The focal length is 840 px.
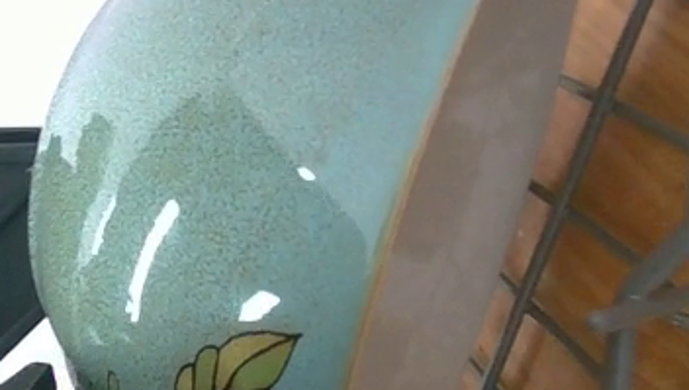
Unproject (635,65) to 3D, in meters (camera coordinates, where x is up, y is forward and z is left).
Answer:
(0.031, 0.220, -0.069)

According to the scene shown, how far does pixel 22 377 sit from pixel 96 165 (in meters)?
0.036

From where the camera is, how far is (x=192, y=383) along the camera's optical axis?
0.110 m

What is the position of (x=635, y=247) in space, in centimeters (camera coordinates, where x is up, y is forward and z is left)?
(-1.3, 21.3, -6.8)

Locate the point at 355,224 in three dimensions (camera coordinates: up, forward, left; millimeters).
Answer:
(-4, 103, -1)

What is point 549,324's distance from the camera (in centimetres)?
23.7

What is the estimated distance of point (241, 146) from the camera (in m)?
0.110

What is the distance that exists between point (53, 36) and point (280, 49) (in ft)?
1.685

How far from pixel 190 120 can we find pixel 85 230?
0.075 feet

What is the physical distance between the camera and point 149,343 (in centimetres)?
11.2

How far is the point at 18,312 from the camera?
0.622ft

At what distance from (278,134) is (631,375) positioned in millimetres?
134

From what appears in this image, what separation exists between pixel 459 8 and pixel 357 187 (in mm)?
25

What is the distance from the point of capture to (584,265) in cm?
22.8

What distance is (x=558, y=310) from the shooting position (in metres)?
0.236

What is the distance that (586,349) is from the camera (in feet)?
0.737

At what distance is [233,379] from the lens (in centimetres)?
10.8
